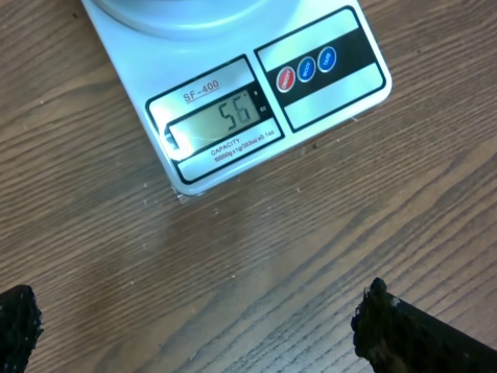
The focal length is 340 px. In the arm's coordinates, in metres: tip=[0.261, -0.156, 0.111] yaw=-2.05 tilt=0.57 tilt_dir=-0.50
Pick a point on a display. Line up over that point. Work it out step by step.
Display: at (202, 129)
Where the gripper would land: (200, 260)
Gap right in the image ≈ 0.001 m
Gap up in the image ≈ 0.079 m
Image right, in the arm's axes = (cos(yaw), sin(yaw)) = (cos(-2.05), sin(-2.05)) = (-0.461, -0.887)
Image up, in the arm's axes = (-sin(yaw), cos(yaw)) = (0.887, -0.461)
Move = gap right × image right + gap up × image up = 0.001 × (-0.461, -0.887) + 0.079 × (0.887, -0.461) = (0.070, -0.037) m
Target = tip + move = (0.261, -0.156) + (0.070, -0.037) = (0.331, -0.193) m
Length of the move = √(0.070² + (-0.037)²) = 0.079 m
Already lined up (within 0.02 m)? 0.079 ≥ 0.02, so no
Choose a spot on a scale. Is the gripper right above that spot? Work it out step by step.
Scale: at (249, 70)
Where the gripper would land: (200, 260)
Gap right in the image ≈ 0.028 m
Gap up in the image ≈ 0.115 m
Image right, in the arm's axes = (cos(yaw), sin(yaw)) = (cos(-2.05), sin(-2.05)) = (-0.461, -0.887)
Image up, in the arm's axes = (-sin(yaw), cos(yaw)) = (0.887, -0.461)
Move = gap right × image right + gap up × image up = 0.028 × (-0.461, -0.887) + 0.115 × (0.887, -0.461) = (0.089, -0.078) m
Target = tip + move = (0.261, -0.156) + (0.089, -0.078) = (0.350, -0.234) m
Length of the move = √(0.089² + (-0.078)²) = 0.118 m
Lined up (within 0.02 m)? 0.118 ≥ 0.02, so no
